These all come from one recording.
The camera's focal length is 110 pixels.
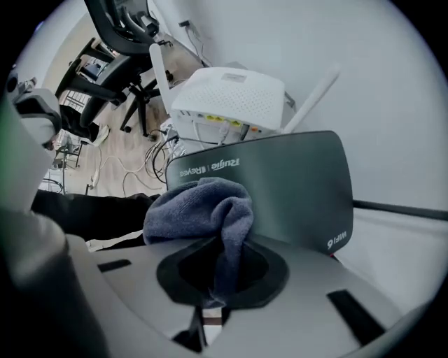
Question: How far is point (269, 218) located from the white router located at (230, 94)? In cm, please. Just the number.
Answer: 17.6

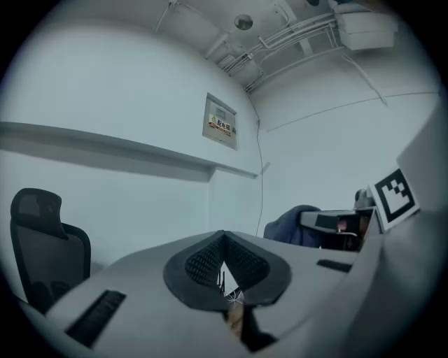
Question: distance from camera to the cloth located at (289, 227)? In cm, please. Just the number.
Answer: 16.4

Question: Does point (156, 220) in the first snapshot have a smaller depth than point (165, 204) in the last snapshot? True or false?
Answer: True

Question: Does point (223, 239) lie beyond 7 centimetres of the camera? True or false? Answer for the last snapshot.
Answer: True

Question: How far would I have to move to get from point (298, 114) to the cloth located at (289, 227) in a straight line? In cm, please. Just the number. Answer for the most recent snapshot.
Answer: 156.2

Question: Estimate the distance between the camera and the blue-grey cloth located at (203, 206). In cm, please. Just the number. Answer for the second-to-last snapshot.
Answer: 9.3

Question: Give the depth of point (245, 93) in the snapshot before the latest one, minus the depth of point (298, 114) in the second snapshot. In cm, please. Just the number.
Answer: -95.5

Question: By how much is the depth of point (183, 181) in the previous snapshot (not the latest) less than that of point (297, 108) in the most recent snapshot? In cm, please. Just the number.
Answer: 97.2

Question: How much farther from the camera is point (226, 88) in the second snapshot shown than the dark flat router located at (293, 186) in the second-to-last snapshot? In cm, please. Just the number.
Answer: 104.3

